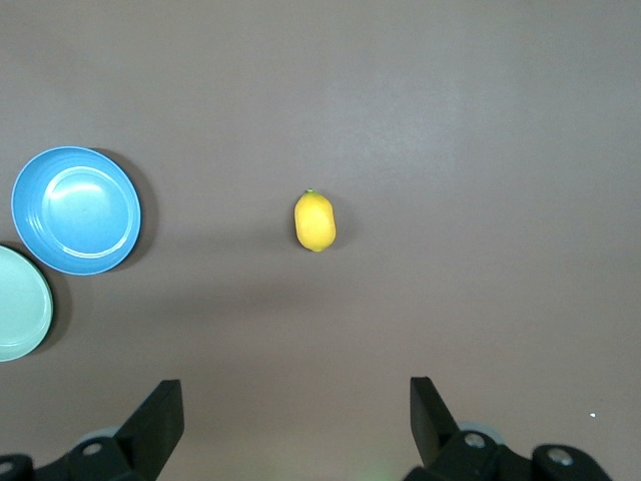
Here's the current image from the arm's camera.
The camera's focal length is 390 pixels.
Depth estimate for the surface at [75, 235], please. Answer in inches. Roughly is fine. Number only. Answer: 24
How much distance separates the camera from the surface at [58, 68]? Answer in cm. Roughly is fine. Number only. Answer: 58
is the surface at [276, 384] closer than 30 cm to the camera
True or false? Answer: False
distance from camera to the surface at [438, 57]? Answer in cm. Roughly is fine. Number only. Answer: 56
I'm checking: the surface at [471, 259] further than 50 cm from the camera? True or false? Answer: True
